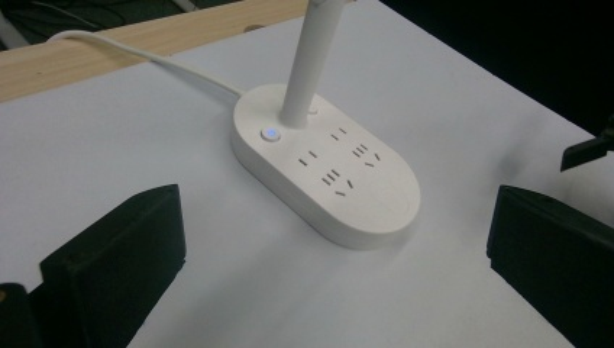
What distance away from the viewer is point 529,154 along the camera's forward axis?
381mm

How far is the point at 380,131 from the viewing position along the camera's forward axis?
0.339 metres

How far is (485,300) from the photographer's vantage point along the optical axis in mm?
249

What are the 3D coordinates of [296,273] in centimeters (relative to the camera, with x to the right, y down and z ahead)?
(-0.8, 7.1, 22.4)

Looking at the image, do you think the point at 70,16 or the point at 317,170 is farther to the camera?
the point at 70,16

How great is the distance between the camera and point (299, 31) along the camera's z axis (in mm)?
418

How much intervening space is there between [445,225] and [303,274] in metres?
0.143

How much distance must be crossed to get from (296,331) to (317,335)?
1.5 cm

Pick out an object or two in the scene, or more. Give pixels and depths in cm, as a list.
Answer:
- small blue-lit button [270, 134]: 25.3 cm

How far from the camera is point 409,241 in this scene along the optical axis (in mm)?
264

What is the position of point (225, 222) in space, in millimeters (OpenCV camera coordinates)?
(-61, 36, 234)

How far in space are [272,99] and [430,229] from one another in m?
0.182

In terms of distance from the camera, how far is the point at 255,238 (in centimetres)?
23.2

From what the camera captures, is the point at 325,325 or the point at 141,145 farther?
the point at 141,145

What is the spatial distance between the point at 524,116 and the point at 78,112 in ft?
1.702

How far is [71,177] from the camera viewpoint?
226 mm

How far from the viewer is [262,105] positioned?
0.274 metres

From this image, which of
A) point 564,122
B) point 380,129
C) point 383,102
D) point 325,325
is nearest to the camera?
point 325,325
